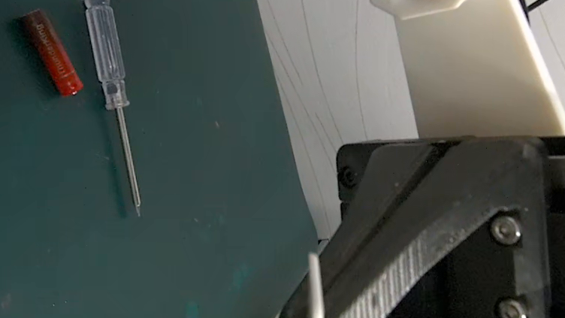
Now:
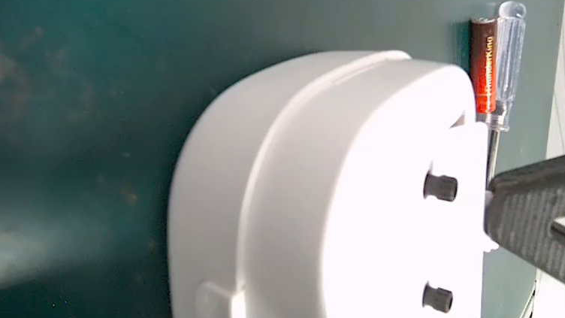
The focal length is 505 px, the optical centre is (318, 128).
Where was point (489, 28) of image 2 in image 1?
[41, 19]
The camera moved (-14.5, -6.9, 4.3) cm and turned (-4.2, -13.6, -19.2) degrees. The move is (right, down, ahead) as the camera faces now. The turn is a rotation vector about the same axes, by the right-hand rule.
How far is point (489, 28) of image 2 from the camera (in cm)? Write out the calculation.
Same point in image 1: (41, 19)
Lens distortion: small, but non-square pixels can throw off triangulation
Estimated depth ~ 26.3 cm
